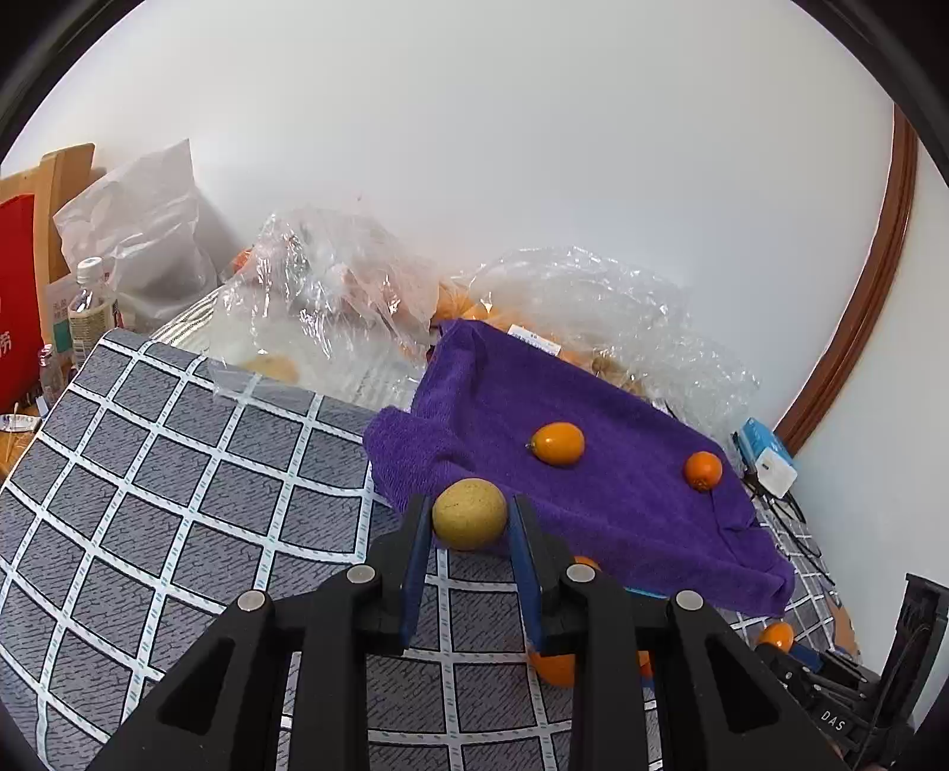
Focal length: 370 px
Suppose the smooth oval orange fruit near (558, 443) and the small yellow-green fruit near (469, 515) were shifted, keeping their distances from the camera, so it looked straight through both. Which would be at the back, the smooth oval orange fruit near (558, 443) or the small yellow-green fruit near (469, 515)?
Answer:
the smooth oval orange fruit
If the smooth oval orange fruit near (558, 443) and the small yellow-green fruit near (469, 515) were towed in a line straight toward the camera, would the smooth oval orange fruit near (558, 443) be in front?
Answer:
no
